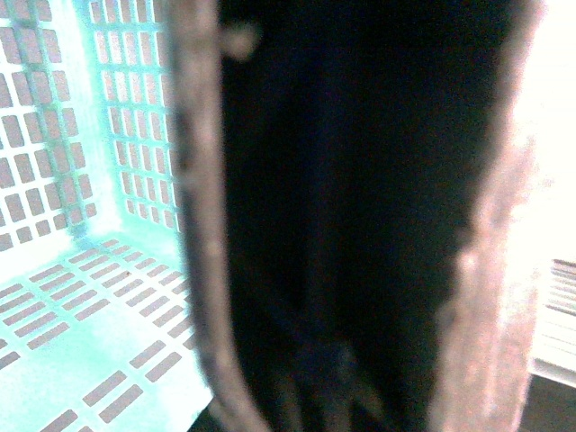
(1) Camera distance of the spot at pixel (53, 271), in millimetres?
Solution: 278
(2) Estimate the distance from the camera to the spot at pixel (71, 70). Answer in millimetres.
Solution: 259
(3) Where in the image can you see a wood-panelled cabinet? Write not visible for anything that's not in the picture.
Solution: not visible
